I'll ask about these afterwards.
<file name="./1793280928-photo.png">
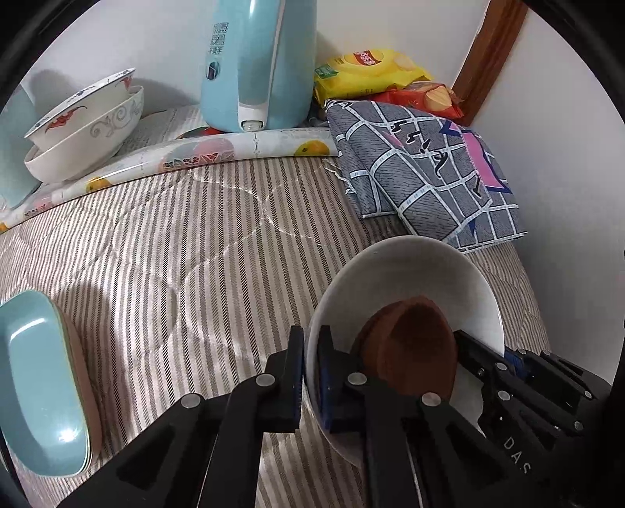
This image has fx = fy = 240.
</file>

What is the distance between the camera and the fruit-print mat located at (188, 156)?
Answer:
19.8 cm
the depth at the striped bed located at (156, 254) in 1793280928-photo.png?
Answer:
16.8 cm
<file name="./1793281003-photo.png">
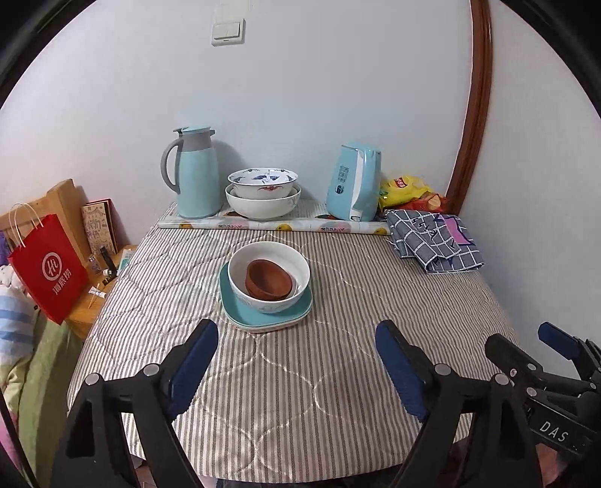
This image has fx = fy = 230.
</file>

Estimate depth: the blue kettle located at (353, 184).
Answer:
53.9 cm
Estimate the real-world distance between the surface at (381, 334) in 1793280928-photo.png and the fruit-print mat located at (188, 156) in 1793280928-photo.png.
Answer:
23.1 cm
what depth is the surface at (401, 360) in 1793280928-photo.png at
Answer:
12.4 cm
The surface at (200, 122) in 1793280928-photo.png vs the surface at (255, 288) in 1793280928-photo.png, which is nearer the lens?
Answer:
The surface at (255, 288) in 1793280928-photo.png
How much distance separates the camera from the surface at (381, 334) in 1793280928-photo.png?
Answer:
10.0 cm
